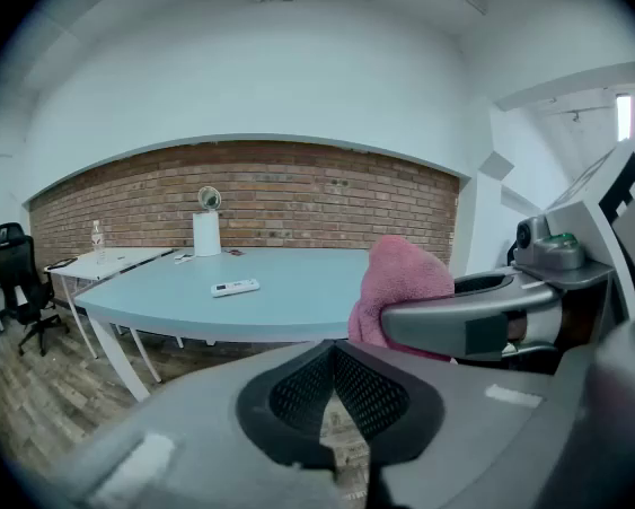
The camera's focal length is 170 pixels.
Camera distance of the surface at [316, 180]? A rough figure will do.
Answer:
Roughly 102 centimeters.
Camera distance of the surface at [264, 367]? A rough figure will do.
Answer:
Roughly 7 centimeters.
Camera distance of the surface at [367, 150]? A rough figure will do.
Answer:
Roughly 95 centimeters.
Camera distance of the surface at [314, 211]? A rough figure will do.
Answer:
Roughly 106 centimeters.
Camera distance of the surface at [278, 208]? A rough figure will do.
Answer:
Roughly 103 centimeters.
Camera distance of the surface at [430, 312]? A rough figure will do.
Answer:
Roughly 8 centimeters.
